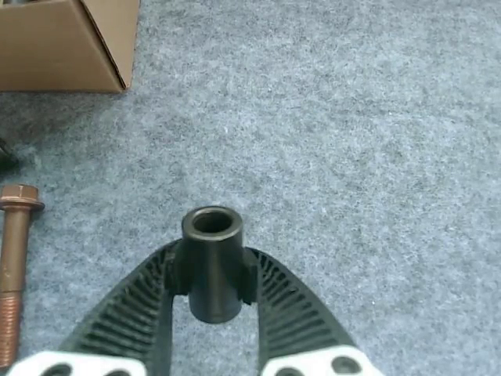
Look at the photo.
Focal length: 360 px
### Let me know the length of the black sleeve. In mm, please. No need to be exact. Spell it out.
Thirty-nine millimetres.

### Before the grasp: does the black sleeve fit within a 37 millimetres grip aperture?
Yes.

